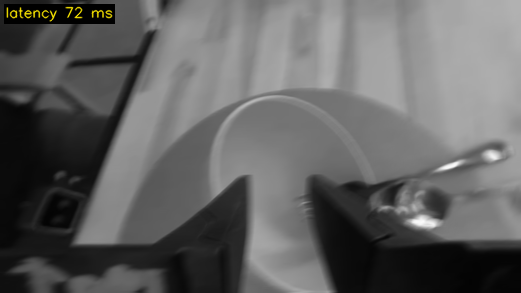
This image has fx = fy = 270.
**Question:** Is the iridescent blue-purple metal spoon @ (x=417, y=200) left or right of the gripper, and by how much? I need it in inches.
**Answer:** right by 4.7 inches

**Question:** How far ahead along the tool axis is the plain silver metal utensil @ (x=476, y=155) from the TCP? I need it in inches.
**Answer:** 5.2 inches

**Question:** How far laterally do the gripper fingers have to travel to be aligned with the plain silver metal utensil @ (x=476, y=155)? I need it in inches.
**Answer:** right by 7.6 inches

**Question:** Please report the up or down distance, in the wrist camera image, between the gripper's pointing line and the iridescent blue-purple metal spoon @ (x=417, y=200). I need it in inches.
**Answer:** down by 2.6 inches

